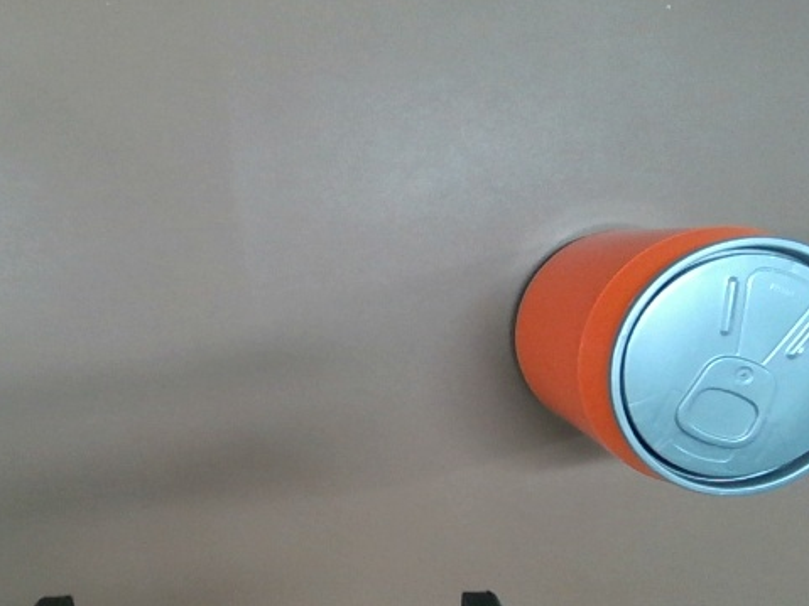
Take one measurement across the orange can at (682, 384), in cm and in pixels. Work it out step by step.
Physical size ≈ 16.9 cm
Edges: (682, 230), (682, 485)
Size in pixels = 485 − 230 = 255 px
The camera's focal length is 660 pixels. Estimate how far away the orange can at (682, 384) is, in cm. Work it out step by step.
Distance from the camera = focal length × physical size ÷ size in pixels = 660 × 16.9 ÷ 255 = 43.7 cm
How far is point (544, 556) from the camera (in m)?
0.656
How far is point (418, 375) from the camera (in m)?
0.624
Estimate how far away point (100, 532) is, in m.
0.672
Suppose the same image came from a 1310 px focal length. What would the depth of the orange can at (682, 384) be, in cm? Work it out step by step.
Distance from the camera = focal length × physical size ÷ size in pixels = 1310 × 16.9 ÷ 255 = 86.8 cm
